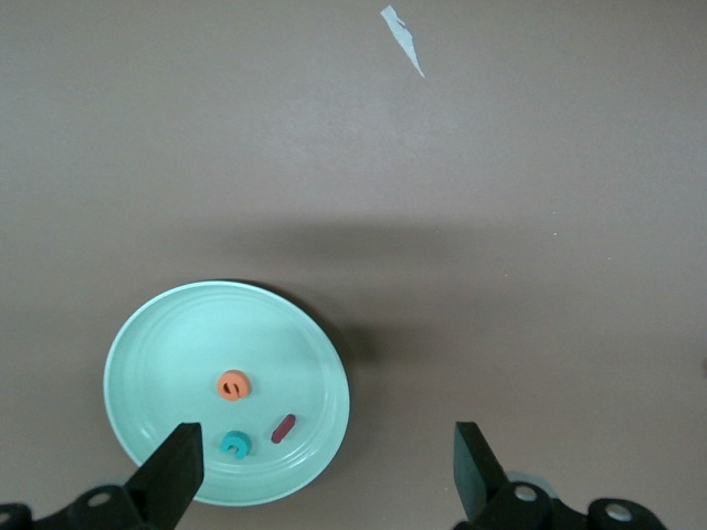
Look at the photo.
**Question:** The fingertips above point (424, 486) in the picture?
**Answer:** yes

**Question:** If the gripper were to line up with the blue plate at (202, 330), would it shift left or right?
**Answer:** left

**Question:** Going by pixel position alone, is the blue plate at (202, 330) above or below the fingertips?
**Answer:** above

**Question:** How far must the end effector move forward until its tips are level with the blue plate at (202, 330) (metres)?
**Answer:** 0.187

